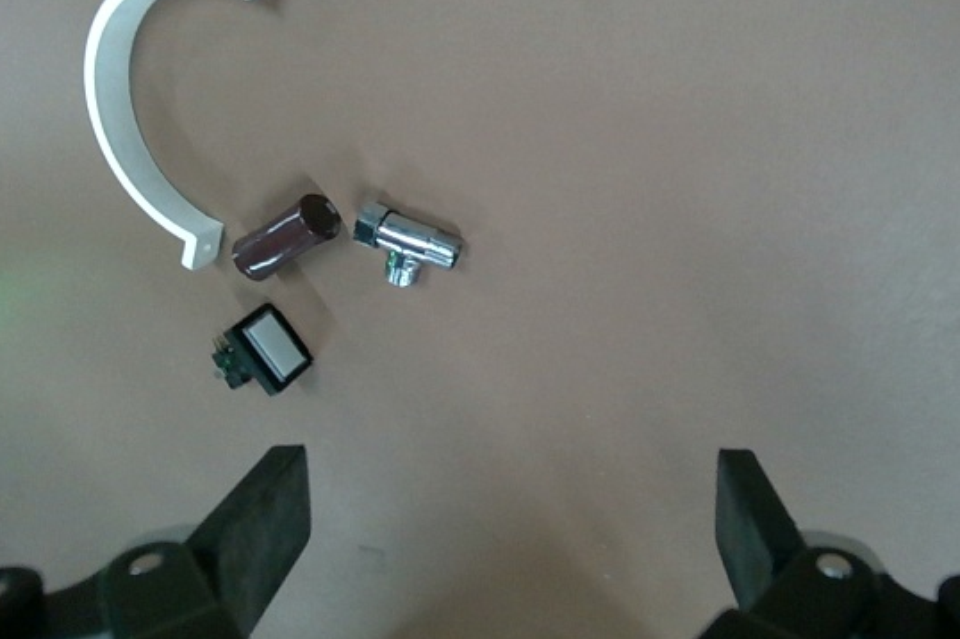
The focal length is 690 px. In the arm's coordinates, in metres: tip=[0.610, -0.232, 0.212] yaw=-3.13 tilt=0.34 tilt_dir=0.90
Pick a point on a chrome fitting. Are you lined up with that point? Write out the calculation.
Chrome fitting: pixel (409, 241)
Spot straight below the gripper: (623, 207)
Gap right in the image ≈ -0.114 m
Gap up in the image ≈ -0.022 m
Image right, in the arm's axes = (cos(yaw), sin(yaw)) = (cos(-3.13), sin(-3.13)) = (-1.000, -0.012)
Image up, in the arm's axes = (-sin(yaw), cos(yaw)) = (0.012, -1.000)
Move = gap right × image right + gap up × image up = -0.114 × (-1.000, -0.012) + (-0.022) × (0.012, -1.000) = (0.114, 0.023) m
New position = tip + move = (0.610, -0.232) + (0.114, 0.023) = (0.724, -0.209) m
Distance to move = √(0.114² + 0.023²) = 0.116 m
Lined up (within 0.02 m)? 0.116 ≥ 0.02, so no
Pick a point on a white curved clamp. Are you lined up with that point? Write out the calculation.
White curved clamp: pixel (113, 129)
Spot straight below the gripper: (623, 207)
Gap right in the image ≈ -0.295 m
Gap up in the image ≈ 0.034 m
Image right, in the arm's axes = (cos(yaw), sin(yaw)) = (cos(-3.13), sin(-3.13)) = (-1.000, -0.012)
Image up, in the arm's axes = (-sin(yaw), cos(yaw)) = (0.012, -1.000)
Move = gap right × image right + gap up × image up = -0.295 × (-1.000, -0.012) + 0.034 × (0.012, -1.000) = (0.295, -0.030) m
New position = tip + move = (0.610, -0.232) + (0.295, -0.030) = (0.905, -0.262) m
Distance to move = √(0.295² + (-0.030)²) = 0.297 m
Lined up (within 0.02 m)? 0.297 ≥ 0.02, so no
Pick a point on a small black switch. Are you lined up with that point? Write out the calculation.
Small black switch: pixel (264, 348)
Spot straight below the gripper: (623, 207)
Gap right in the image ≈ -0.218 m
Gap up in the image ≈ -0.099 m
Image right, in the arm's axes = (cos(yaw), sin(yaw)) = (cos(-3.13), sin(-3.13)) = (-1.000, -0.012)
Image up, in the arm's axes = (-sin(yaw), cos(yaw)) = (0.012, -1.000)
Move = gap right × image right + gap up × image up = -0.218 × (-1.000, -0.012) + (-0.099) × (0.012, -1.000) = (0.217, 0.102) m
New position = tip + move = (0.610, -0.232) + (0.217, 0.102) = (0.827, -0.130) m
Distance to move = √(0.217² + 0.102²) = 0.240 m
Lined up (within 0.02 m)? 0.240 ≥ 0.02, so no
